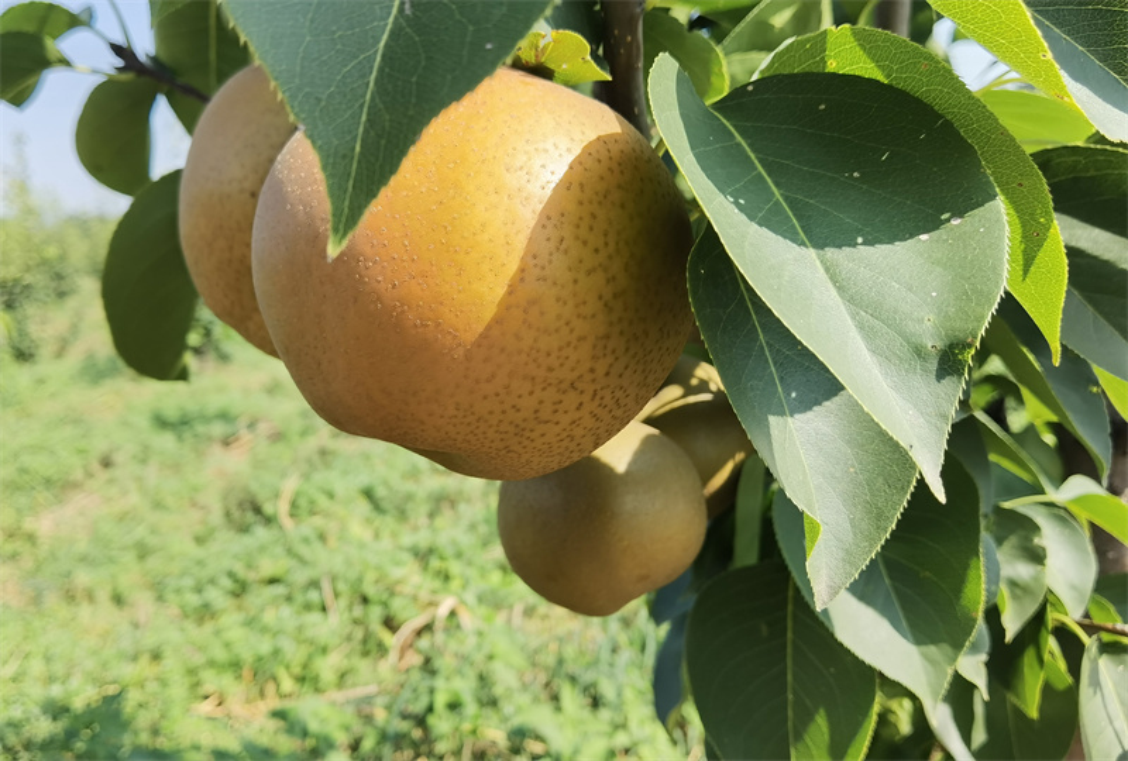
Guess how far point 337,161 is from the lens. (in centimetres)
Approximately 18.1 cm
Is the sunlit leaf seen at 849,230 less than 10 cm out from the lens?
No
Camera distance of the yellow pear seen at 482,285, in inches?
Approximately 9.3 in
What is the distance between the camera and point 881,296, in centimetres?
Approximately 22.5 cm
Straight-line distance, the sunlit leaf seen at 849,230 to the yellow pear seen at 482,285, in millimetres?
Approximately 77 mm
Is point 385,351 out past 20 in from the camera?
No
